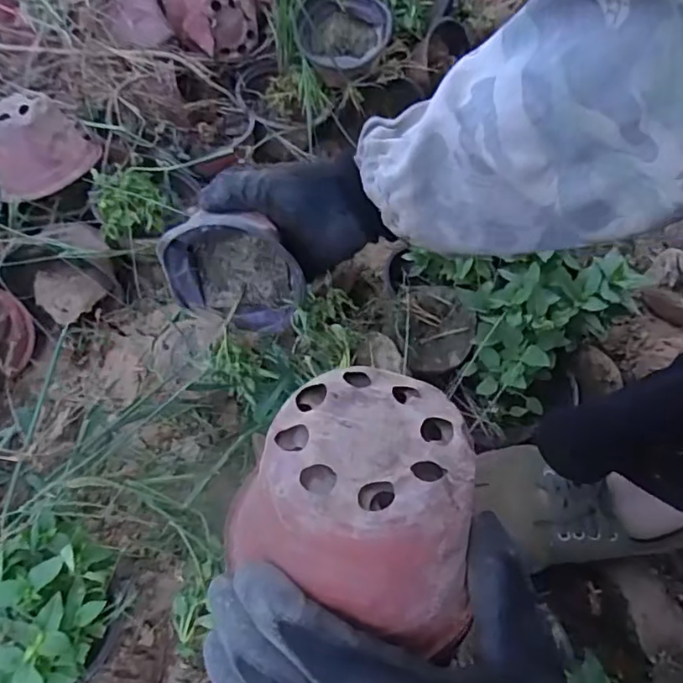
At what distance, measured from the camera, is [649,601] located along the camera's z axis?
1.300ft

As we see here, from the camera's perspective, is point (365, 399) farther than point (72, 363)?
No

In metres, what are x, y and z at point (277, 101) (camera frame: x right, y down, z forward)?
(-0.074, -0.275, 0.689)

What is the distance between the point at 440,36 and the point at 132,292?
50.2cm

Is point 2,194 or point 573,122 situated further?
point 2,194

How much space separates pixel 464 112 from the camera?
1.132 ft

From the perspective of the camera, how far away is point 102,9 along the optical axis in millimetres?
672

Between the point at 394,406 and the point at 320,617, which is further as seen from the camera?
the point at 394,406

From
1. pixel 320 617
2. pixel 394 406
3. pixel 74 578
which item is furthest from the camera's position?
pixel 74 578

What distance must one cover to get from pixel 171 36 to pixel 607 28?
0.590 metres

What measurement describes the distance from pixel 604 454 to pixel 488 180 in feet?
0.571

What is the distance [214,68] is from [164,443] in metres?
0.463

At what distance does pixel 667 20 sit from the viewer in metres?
0.267

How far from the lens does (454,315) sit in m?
0.486

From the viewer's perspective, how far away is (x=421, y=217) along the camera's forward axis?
1.224 ft

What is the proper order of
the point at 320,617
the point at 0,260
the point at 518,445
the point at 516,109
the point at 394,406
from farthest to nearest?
1. the point at 0,260
2. the point at 518,445
3. the point at 516,109
4. the point at 394,406
5. the point at 320,617

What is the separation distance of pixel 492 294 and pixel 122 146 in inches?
16.28

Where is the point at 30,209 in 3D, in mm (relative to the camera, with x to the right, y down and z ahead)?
(-303, -128, 583)

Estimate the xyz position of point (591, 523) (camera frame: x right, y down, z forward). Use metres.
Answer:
(0.170, 0.124, 0.387)

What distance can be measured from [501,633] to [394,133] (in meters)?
0.292

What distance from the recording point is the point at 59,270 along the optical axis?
577 mm

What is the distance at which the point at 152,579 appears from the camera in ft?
1.548

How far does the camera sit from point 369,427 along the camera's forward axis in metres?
0.202
